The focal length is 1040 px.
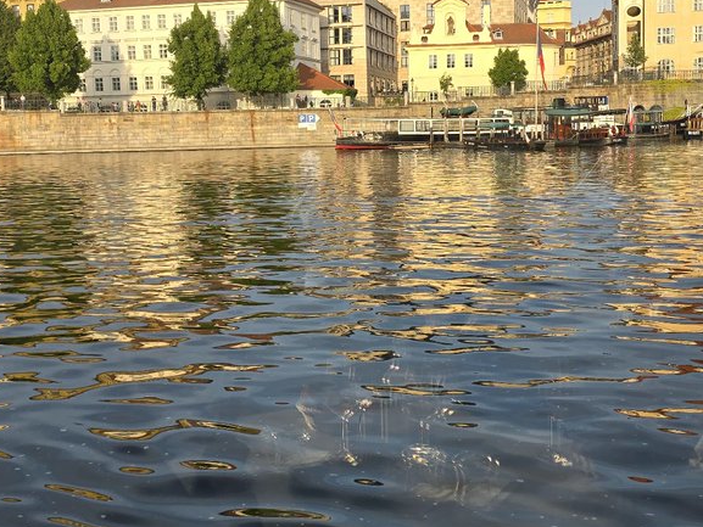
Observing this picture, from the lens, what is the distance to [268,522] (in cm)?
759

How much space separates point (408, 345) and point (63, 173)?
48.0m

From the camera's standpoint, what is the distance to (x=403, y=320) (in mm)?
14646

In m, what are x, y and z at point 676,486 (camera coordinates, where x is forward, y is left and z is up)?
(7.96, -2.48, -1.69)

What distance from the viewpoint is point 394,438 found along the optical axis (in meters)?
9.43

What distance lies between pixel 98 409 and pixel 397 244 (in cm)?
1354

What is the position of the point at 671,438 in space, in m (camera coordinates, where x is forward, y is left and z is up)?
(9.09, -2.79, -1.52)

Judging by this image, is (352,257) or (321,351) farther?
(352,257)

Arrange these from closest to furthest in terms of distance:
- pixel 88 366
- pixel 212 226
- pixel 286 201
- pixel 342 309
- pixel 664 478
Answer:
pixel 664 478
pixel 88 366
pixel 342 309
pixel 212 226
pixel 286 201

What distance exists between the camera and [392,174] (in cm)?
4969

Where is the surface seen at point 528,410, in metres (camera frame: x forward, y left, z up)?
(10.07, -1.70, -1.42)

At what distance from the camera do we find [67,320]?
15.3 meters

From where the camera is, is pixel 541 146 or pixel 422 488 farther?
pixel 541 146

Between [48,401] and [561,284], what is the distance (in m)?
9.19

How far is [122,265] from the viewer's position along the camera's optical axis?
20812mm

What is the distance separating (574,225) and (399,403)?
1620 cm

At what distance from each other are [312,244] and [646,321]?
11.0 metres

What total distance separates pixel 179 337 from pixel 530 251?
31.6 feet

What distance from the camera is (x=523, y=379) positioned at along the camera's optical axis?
36.8ft

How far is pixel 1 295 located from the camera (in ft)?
58.1

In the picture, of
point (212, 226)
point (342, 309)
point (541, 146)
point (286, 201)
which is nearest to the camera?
point (342, 309)

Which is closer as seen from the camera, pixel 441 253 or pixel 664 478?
pixel 664 478

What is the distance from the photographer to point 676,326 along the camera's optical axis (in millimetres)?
13579
